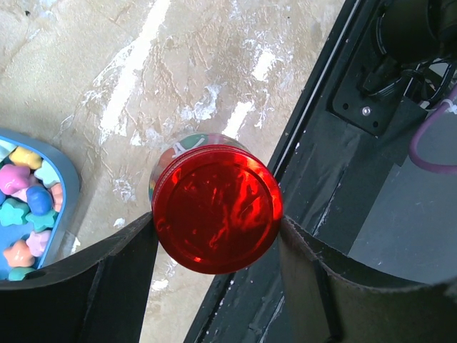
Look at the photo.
For my lab report, what is the width of the round red lid seen at <218, 203>? Use a full sentence.

The round red lid seen at <218, 203> has a width of 0.061m.

Of the blue tray seen at <11, 234> and the round red lid seen at <218, 203>, which sits deeper in the scene? Use a full sentence.

In this photo, of the blue tray seen at <11, 234> and the round red lid seen at <218, 203>, the more distant one is the blue tray.

